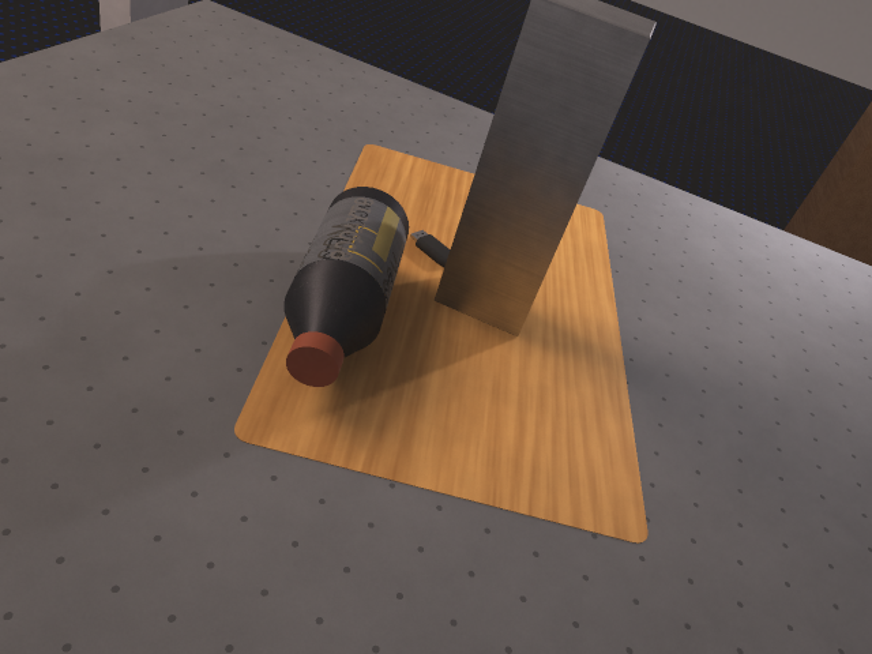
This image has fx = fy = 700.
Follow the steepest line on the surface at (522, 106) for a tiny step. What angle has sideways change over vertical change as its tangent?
0°.
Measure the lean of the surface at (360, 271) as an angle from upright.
71°.
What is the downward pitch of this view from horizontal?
39°.
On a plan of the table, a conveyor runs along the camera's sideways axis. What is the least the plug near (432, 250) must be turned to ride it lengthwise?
46°.
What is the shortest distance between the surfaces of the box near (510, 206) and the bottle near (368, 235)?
31 mm.
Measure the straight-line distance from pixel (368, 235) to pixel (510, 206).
92 mm.
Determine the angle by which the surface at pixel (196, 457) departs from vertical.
90°.
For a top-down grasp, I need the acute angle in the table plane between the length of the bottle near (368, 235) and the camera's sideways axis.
83°.
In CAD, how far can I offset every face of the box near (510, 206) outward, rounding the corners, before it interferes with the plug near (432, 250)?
8 mm.
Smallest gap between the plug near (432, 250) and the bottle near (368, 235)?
34 mm.
